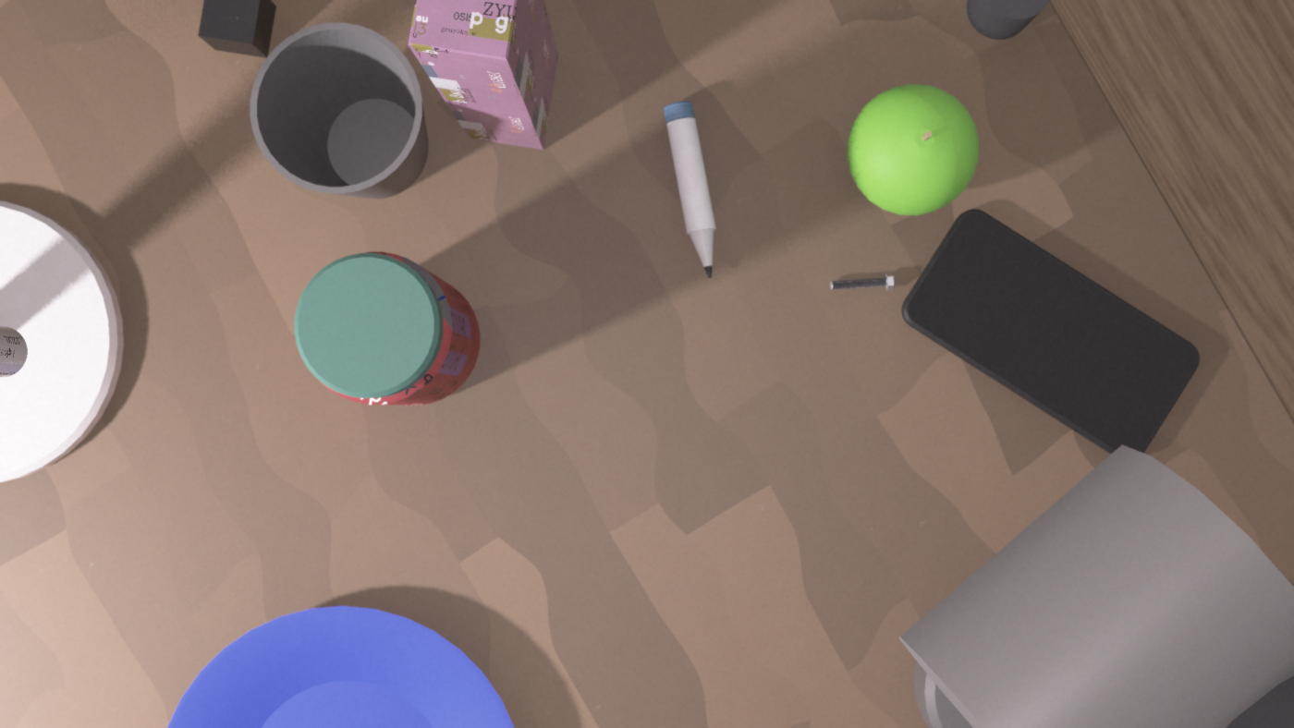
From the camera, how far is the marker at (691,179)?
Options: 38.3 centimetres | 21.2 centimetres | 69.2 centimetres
69.2 centimetres

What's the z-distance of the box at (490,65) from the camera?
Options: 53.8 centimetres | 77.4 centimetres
53.8 centimetres

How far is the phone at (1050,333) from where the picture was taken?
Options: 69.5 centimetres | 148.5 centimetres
69.5 centimetres

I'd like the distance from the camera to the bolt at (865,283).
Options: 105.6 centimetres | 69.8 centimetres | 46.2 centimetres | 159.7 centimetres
69.8 centimetres

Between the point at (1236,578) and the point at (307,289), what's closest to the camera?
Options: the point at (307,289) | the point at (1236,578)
the point at (1236,578)

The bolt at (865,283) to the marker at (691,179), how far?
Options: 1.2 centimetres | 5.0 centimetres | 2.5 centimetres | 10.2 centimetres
10.2 centimetres

